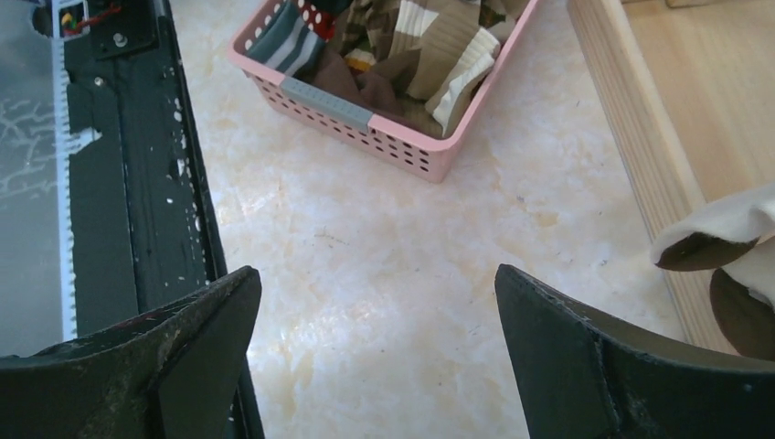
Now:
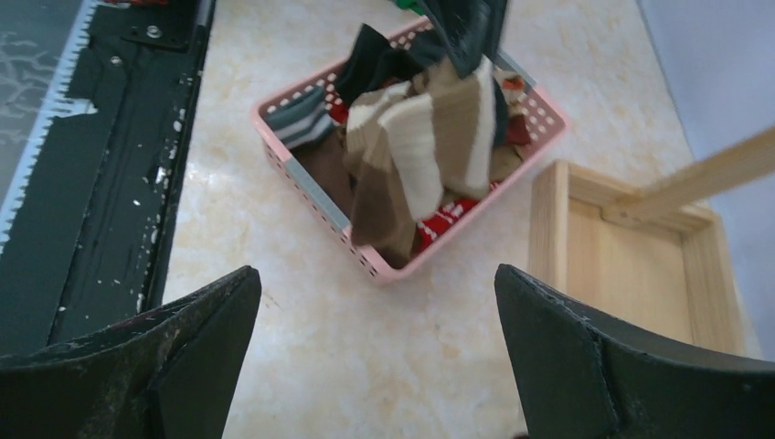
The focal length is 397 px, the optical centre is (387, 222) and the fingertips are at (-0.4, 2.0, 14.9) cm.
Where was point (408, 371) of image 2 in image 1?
[506, 256]
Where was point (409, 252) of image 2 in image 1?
[451, 122]
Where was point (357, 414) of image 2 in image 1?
[469, 319]
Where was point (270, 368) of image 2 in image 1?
[358, 305]
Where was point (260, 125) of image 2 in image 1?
[245, 63]
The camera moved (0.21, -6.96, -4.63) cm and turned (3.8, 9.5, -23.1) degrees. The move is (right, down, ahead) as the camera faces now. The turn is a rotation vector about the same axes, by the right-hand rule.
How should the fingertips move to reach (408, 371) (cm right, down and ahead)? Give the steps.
Same point in image 1: (506, 256)
Lens distortion: small
With the camera's turn undone = (506, 256) rotated by (-3.8, -9.5, 23.1) degrees = (412, 311)
Parallax in y = 311 - 371 = -60 px
Pixels from centre = 311 - 222 = 89 px
Depth = (focal length * move down - pixels from centre * move ahead) / parallax = (397 * (-6.96) - 89 * (-4.63)) / (-60) = (-2763.12 - (-412.07)) / (-60) = -2351.05 / (-60) = 39.2 cm
Right of the camera = (x - centre x) * depth / focal length = (408 - 387) * 39.2 / 397 = 2.1 cm
Down from the camera = (y - centre y) * depth / focal length = (371 - 222) * 39.2 / 397 = 14.7 cm
From the fingertips = (right, down, depth) - fingertips = (2.1, 14.7, 39.2) - (-0.4, 2.0, 14.9) = (2.5, 12.7, 24.3) cm
If I closed now, would that point be between the fingertips? no
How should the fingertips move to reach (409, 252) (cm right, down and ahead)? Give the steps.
Same point in image 1: (451, 122)
Lens distortion: small
With the camera's turn undone = (451, 122) rotated by (-3.8, -9.5, 23.1) degrees = (414, 170)
Parallax in y = 170 - 252 = -82 px
Pixels from centre = 170 - 222 = -52 px
Depth = (focal length * move down - pixels from centre * move ahead) / parallax = (397 * (-6.96) - (-52) * (-4.63)) / (-82) = (-2763.12 - 240.76) / (-82) = -3003.88 / (-82) = 36.6 cm
Right of the camera = (x - centre x) * depth / focal length = (409 - 387) * 36.6 / 397 = 2.0 cm
Down from the camera = (y - centre y) * depth / focal length = (252 - 222) * 36.6 / 397 = 2.8 cm
From the fingertips = (right, down, depth) - fingertips = (2.0, 2.8, 36.6) - (-0.4, 2.0, 14.9) = (2.4, 0.8, 21.7) cm
If I closed now, would that point be between the fingertips? no
